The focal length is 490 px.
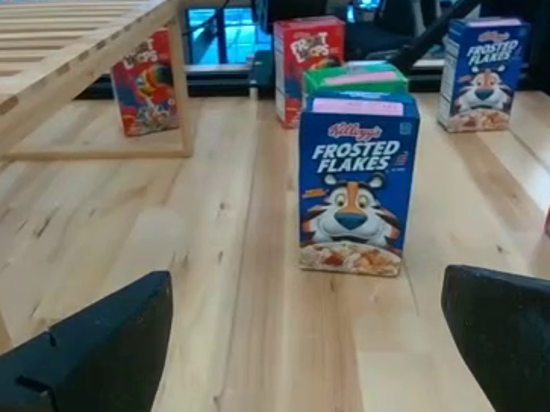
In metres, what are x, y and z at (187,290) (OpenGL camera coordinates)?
(-0.066, -0.062, -0.363)

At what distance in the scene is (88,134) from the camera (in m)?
0.626

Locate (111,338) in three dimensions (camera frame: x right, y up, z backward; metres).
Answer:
(-0.026, -0.021, -0.076)

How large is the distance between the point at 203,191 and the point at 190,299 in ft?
0.531

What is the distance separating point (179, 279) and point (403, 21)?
1.813m

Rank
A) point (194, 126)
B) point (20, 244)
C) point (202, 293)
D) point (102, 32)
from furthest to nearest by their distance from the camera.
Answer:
1. point (194, 126)
2. point (20, 244)
3. point (202, 293)
4. point (102, 32)

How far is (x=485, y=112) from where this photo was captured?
1.981 ft

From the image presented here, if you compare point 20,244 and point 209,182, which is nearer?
point 20,244

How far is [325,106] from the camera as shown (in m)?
0.323

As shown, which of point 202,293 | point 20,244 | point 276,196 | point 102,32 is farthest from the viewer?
point 276,196

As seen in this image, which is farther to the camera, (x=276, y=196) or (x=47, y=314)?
(x=276, y=196)

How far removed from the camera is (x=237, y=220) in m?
0.445

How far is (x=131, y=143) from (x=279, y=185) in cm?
21.2

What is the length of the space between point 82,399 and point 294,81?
574 mm

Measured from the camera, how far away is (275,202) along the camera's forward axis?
1.545 feet

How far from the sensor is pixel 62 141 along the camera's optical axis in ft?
1.992

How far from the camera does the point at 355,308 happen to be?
1.121ft

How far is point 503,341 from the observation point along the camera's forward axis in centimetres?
8.4

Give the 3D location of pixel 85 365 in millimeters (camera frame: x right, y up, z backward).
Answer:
(-27, -23, -68)

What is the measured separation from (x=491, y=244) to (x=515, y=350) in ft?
1.153

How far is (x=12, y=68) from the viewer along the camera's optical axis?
0.241m

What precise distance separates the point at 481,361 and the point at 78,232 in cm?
40.2

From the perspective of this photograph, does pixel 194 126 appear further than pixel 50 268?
Yes
